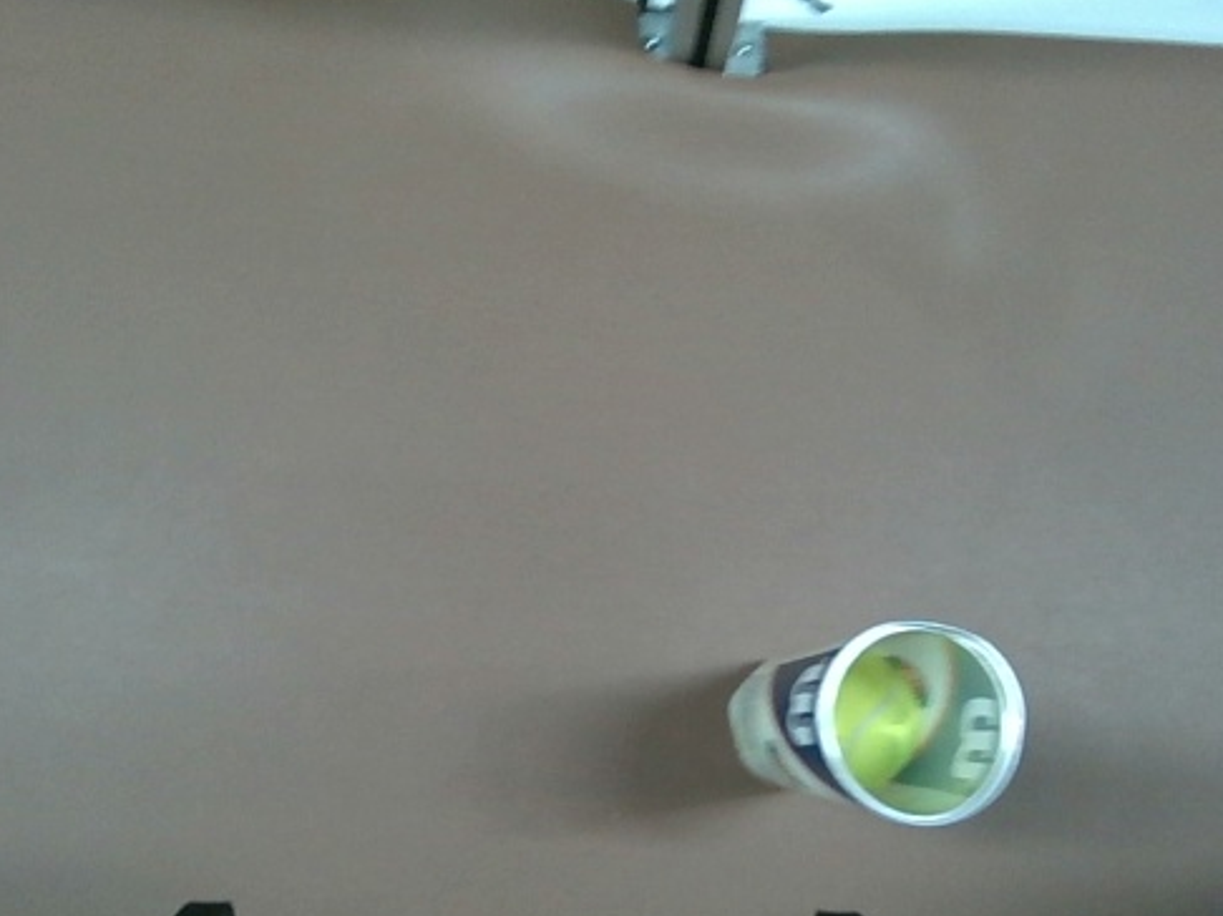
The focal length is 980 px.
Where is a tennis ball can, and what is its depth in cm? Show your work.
Position in the image: (899, 723)
Edges: (853, 800), (907, 622)
Span in the image = sqrt((907 - 853)**2 + (800 - 622)**2) = 186 px
Real span ~ 7.4 cm
Depth = focal length * real span / span in the image = 980 * 7.4 / 186 = 39.0 cm
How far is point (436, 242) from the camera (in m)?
0.60
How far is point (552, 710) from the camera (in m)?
0.56
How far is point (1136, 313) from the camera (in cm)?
60.1
